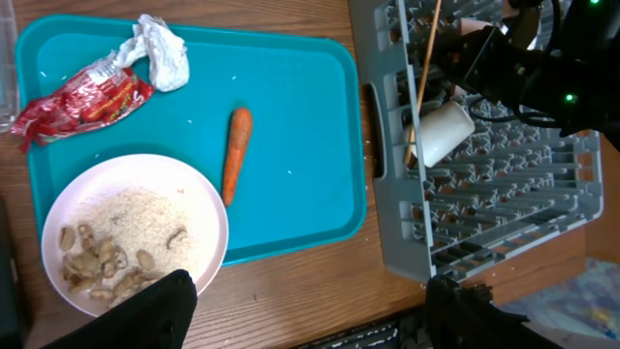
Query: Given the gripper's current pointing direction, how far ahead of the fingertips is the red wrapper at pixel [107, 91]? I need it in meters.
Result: 0.276 m
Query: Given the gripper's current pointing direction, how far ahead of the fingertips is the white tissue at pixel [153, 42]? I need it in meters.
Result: 0.288 m
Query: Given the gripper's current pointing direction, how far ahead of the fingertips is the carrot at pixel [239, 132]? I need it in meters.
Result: 0.313 m
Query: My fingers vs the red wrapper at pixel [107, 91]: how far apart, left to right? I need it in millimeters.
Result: 223 mm to the left
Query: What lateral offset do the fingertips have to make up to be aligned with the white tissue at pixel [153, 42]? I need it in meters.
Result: 0.167 m to the left
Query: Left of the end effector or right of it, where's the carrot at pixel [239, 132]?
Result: Left
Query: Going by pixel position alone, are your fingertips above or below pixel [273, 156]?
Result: Below
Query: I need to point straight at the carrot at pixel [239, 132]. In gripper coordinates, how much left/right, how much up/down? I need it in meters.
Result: 0.091 m to the left, 0.055 m down
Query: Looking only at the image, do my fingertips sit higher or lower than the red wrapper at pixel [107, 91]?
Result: Lower
